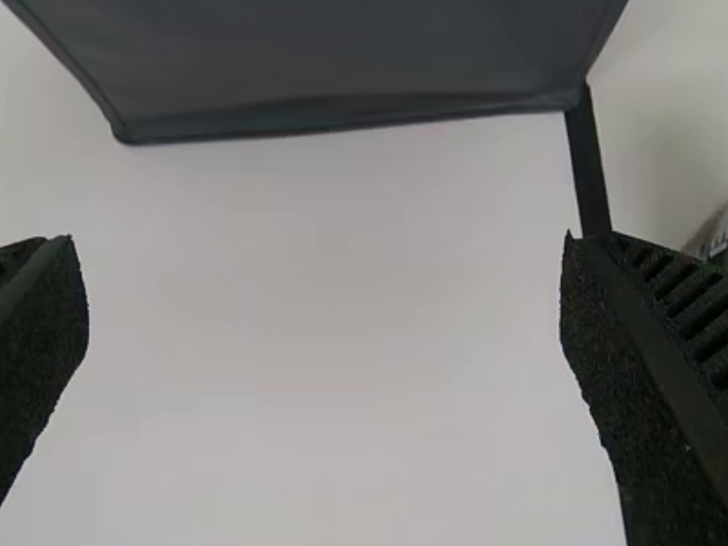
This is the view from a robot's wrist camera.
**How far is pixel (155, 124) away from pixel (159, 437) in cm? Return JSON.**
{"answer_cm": 18.5}

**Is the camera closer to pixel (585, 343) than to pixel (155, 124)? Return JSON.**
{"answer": true}

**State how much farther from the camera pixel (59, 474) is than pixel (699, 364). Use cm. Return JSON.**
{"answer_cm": 32.4}

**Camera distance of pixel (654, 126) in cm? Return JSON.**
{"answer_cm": 44.0}

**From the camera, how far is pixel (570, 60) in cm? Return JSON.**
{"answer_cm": 39.6}

